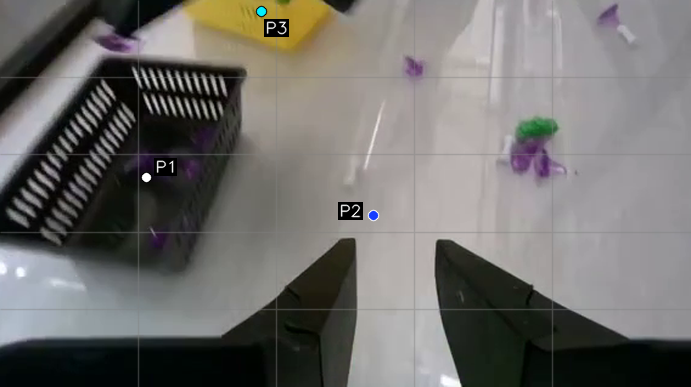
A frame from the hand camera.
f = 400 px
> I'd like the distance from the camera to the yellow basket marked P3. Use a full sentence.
In camera coordinates, the yellow basket marked P3 has a depth of 34.1 centimetres.
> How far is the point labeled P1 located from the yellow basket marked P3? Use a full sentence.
The distance separating the point labeled P1 and the yellow basket marked P3 is roughly 17.0 centimetres.
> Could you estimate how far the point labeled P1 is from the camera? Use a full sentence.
From where the picture was taken, the point labeled P1 is about 29.8 centimetres away.
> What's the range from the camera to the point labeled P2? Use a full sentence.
The point labeled P2 is at a depth of 27.7 centimetres.
